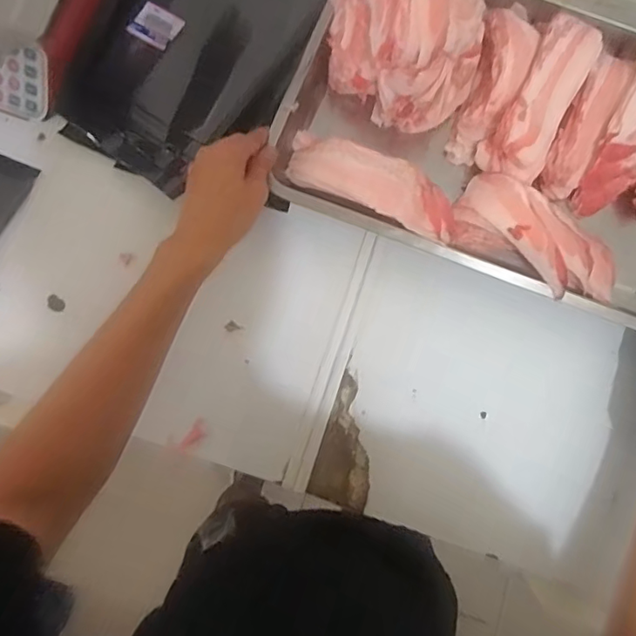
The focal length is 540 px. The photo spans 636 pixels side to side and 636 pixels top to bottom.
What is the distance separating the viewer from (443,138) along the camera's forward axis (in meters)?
0.610

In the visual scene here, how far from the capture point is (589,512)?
0.556 m

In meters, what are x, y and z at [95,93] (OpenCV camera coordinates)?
(-0.253, -0.258, 0.621)

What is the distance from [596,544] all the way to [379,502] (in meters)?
0.219

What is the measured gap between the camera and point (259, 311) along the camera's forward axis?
0.607 metres

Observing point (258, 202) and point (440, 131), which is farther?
point (440, 131)

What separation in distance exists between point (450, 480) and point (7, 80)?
0.618 meters

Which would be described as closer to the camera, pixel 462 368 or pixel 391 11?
pixel 391 11

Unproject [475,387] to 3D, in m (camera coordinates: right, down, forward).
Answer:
(0.170, 0.073, 0.580)

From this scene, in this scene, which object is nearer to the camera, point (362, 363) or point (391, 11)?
point (391, 11)

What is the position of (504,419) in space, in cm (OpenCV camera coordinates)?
(20.0, 10.7, 57.7)

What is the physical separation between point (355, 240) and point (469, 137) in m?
0.172

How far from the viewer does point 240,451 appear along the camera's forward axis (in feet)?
1.978

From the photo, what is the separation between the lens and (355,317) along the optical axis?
0.596 metres

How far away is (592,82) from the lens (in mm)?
550

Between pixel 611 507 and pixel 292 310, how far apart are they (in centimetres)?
38.4

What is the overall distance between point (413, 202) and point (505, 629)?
1.731 ft

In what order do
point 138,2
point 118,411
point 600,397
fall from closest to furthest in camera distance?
point 118,411, point 600,397, point 138,2

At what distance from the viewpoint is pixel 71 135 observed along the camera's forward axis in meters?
0.620

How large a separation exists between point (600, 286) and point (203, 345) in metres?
0.430

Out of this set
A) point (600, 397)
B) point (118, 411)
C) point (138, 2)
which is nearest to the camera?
point (118, 411)

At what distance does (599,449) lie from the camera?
56.2 centimetres

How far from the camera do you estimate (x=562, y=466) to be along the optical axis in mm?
571
